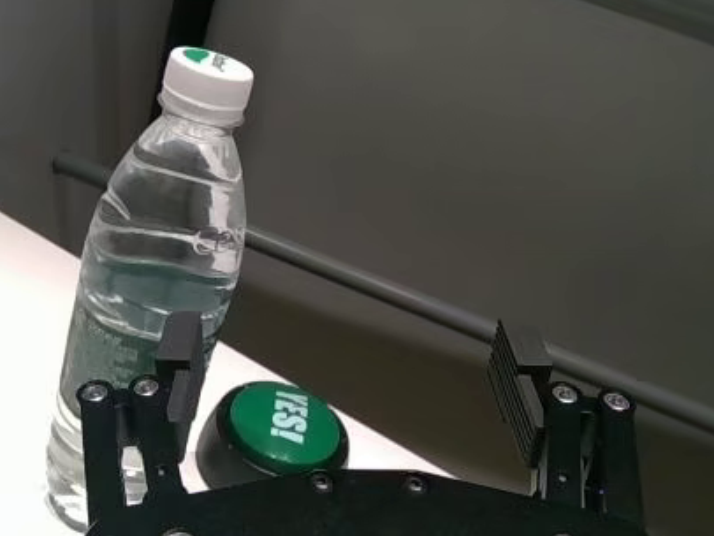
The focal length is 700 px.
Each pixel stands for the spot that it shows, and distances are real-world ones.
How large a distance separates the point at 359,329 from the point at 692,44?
50.2 cm

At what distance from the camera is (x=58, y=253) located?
19.35 inches

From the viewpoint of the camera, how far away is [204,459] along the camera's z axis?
1.184 ft

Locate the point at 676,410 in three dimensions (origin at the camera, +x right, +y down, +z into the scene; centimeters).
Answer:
(31.0, 13.8, 70.2)

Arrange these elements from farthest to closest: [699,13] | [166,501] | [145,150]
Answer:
[699,13]
[145,150]
[166,501]

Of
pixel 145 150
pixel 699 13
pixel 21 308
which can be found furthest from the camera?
pixel 699 13

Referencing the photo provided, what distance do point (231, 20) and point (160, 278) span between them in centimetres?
67.0

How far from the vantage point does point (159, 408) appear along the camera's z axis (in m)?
0.134

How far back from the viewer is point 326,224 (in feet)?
2.898

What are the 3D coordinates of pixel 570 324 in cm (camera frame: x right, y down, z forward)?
(25.4, 6.7, 85.3)

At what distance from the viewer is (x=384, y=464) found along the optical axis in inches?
16.50

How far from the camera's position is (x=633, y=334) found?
83.9 cm

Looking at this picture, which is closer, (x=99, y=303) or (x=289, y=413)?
(x=99, y=303)

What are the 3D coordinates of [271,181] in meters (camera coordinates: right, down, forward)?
(-0.110, -0.111, 0.881)

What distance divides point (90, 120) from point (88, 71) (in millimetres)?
64

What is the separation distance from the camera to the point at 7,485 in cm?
31.3

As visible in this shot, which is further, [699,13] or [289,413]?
[699,13]

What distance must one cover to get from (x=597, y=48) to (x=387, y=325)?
1.354 feet

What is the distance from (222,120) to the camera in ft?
0.710

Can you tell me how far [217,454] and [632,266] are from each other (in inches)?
23.60

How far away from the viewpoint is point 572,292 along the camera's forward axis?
0.836 meters
